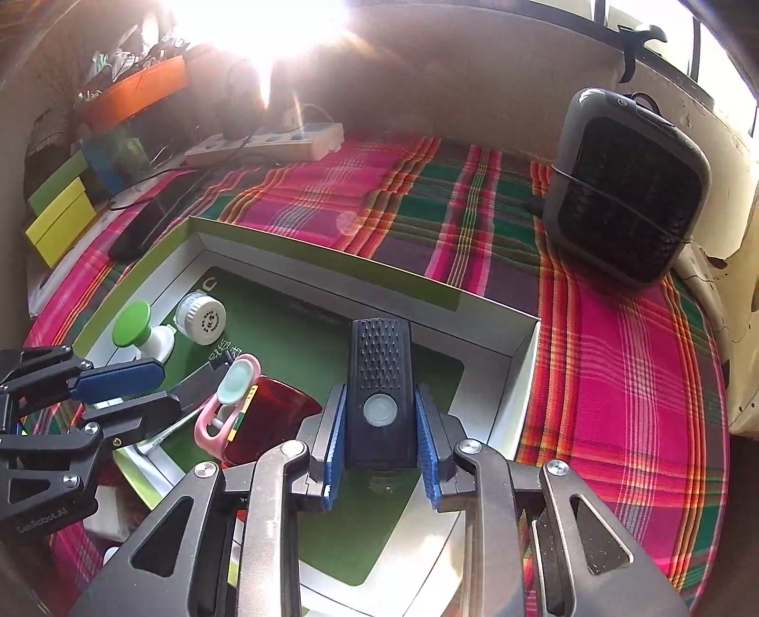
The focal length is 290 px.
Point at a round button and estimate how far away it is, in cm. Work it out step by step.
Pixel: (380, 410)
Opposite edges: (363, 410), (397, 410)
Size in the image = 397 - 363 = 34 px
Actual size ≈ 1.3 cm
Distance = focal length * actual size / size in the image = 290 * 1.3 / 34 = 11.1 cm
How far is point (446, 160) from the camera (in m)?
0.281
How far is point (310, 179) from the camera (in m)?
0.261
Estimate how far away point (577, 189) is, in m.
0.147
